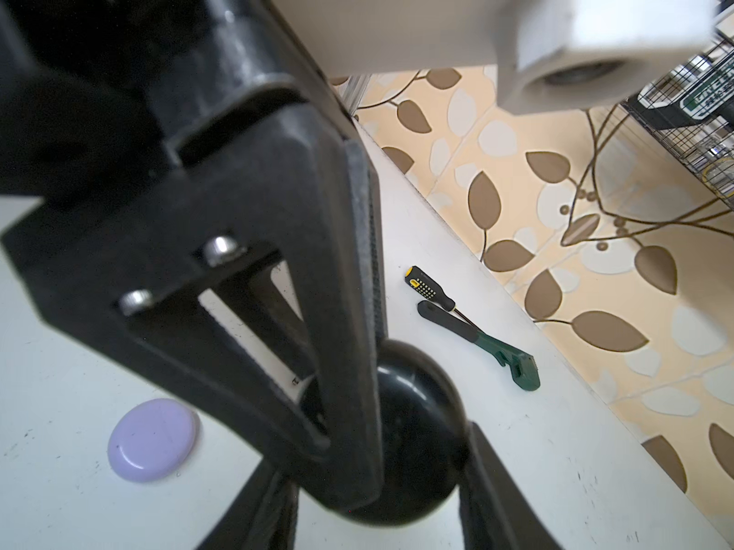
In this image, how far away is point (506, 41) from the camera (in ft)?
0.206

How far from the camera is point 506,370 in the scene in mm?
482

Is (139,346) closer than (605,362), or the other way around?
(139,346)

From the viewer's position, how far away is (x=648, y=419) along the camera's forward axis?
0.563m

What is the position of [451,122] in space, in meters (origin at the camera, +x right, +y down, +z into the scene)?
(0.188, -0.317, 0.667)

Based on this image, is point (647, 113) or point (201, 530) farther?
point (647, 113)

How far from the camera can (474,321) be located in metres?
0.520

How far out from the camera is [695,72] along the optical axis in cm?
32.7

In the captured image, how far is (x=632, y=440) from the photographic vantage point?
54.5 cm

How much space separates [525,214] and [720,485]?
0.546 meters

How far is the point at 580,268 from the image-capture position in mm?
576

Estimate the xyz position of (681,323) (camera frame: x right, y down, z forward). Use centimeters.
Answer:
(52.9, 7.7, 50.1)

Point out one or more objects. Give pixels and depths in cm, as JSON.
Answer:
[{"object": "black case", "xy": [421, 404], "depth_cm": 7.8}]

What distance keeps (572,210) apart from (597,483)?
0.415m

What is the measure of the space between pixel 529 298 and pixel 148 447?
658 mm

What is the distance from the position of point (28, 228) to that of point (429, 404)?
0.290 feet

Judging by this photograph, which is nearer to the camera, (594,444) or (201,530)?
(201,530)

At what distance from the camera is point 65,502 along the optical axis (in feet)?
0.648
